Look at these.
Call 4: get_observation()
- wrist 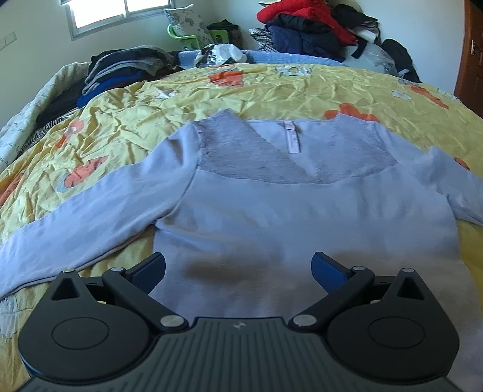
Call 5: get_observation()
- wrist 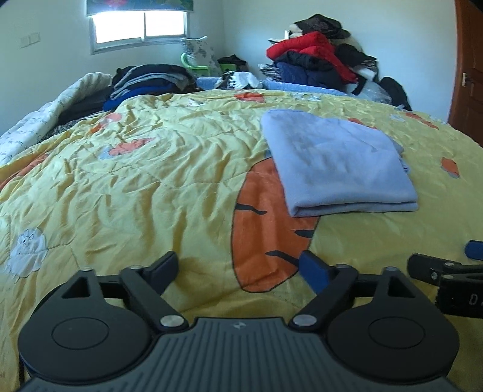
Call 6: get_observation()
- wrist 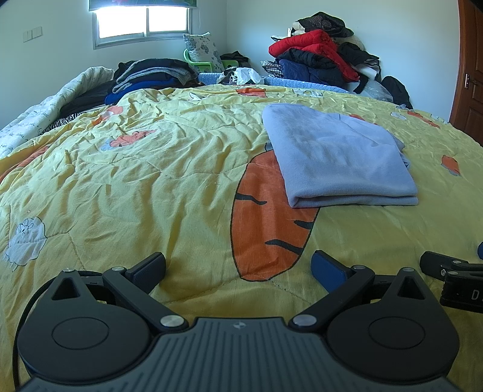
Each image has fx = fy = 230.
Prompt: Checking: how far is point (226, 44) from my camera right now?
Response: About 2.407 m.

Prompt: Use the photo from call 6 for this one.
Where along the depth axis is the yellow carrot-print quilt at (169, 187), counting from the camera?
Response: Its depth is about 0.216 m.

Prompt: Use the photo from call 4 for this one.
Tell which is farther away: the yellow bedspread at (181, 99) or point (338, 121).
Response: The yellow bedspread at (181, 99) sits farther back.

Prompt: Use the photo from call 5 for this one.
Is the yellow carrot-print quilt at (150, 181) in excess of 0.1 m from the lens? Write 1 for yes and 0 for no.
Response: 1

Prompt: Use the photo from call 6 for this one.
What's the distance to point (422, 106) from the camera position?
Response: Roughly 1.412 m from the viewpoint.

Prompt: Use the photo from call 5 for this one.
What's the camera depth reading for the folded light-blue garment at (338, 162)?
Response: Its depth is about 0.235 m.

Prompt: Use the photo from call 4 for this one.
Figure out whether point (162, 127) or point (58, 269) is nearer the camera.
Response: That's point (58, 269).

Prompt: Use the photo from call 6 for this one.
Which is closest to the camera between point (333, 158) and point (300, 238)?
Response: The closer one is point (300, 238).

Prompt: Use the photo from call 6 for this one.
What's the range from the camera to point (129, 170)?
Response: 0.244 m, roughly.

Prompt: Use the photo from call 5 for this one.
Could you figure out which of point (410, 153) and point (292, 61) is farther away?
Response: It would be point (292, 61).

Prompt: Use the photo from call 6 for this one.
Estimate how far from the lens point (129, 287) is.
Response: Depth: 0.074 m.

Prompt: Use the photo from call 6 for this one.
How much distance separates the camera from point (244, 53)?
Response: The camera is 2.323 m from point (244, 53).

